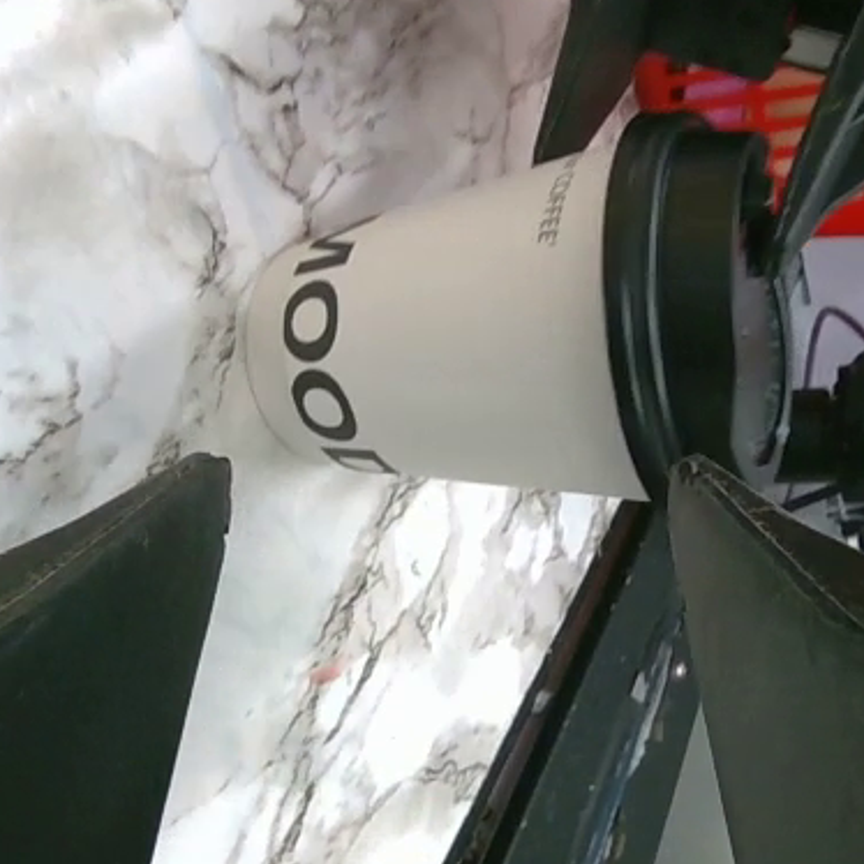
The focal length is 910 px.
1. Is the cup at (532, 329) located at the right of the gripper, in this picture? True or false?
True.
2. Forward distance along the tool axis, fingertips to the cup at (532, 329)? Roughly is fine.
Around 3cm forward.
